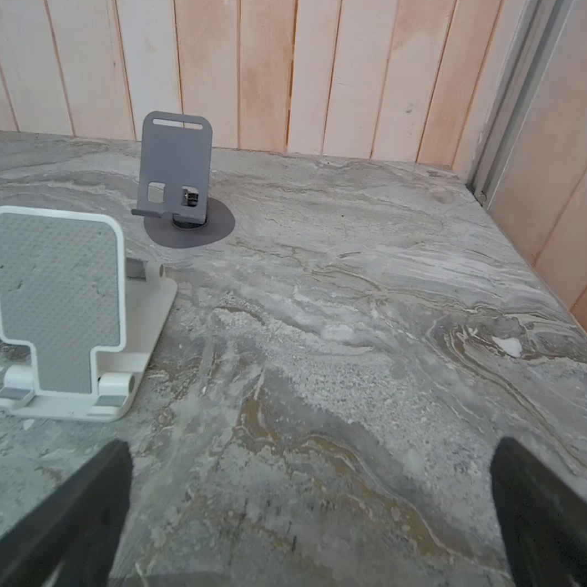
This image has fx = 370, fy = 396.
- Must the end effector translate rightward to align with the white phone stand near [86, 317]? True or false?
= False
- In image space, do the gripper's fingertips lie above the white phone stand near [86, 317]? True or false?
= False
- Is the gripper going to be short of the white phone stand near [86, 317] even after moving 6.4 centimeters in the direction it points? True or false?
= True
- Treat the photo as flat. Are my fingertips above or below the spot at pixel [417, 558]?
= Above
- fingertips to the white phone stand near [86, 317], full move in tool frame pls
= Left 11.4 centimeters, then down 3.0 centimeters, then forward 9.7 centimeters
